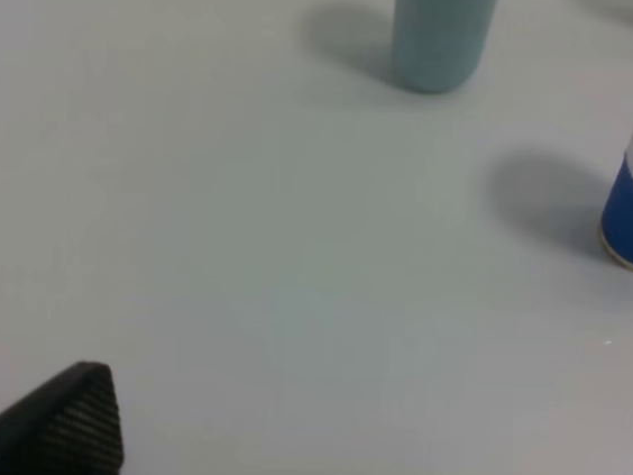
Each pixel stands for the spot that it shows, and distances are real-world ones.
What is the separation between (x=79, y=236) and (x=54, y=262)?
0.066ft

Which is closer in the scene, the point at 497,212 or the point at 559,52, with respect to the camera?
the point at 497,212

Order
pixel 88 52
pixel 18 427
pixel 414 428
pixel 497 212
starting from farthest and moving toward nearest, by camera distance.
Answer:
1. pixel 88 52
2. pixel 497 212
3. pixel 414 428
4. pixel 18 427

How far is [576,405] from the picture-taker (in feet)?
1.051

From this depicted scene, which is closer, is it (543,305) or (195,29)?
(543,305)

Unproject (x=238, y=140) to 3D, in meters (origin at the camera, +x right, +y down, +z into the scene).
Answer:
(-0.049, -0.061, 0.431)

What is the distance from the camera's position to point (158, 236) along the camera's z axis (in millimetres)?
381

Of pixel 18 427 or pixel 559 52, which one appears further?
pixel 559 52

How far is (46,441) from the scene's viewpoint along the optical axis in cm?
10.2

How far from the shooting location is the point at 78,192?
401 millimetres

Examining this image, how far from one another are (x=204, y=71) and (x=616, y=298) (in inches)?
11.79

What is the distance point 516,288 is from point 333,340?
10.4cm

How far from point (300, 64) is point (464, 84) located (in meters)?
0.114

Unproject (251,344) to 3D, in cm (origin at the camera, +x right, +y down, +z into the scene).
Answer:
(-3.2, 5.3, 33.9)

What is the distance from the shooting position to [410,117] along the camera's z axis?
447 mm

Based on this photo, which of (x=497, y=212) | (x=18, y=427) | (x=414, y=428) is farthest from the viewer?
(x=497, y=212)

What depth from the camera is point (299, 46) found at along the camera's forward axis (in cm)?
49.2

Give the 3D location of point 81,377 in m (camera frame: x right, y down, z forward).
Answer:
(-0.039, 0.023, 0.115)

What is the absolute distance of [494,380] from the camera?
32.8 centimetres

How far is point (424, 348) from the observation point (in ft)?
1.110

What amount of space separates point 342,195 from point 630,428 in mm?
195

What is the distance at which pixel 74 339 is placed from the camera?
1.112 feet

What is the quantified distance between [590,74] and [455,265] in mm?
203
